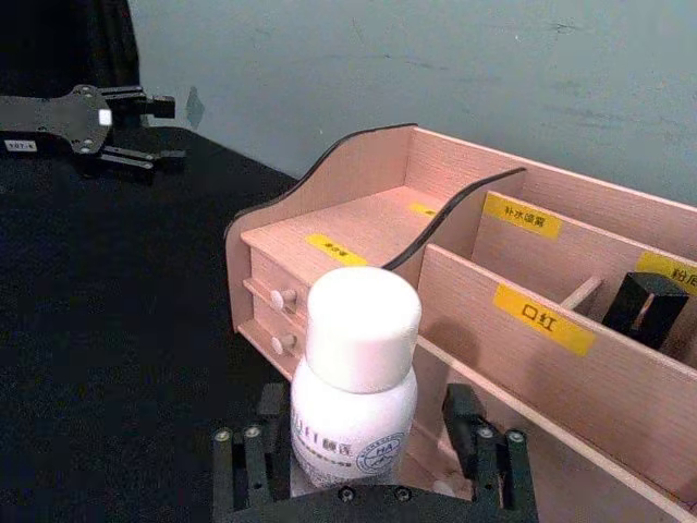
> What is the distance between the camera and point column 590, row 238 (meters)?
Approx. 0.238 meters
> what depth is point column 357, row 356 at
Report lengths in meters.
Approx. 0.122 meters
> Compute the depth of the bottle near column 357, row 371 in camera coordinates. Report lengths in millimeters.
Approx. 124 millimeters
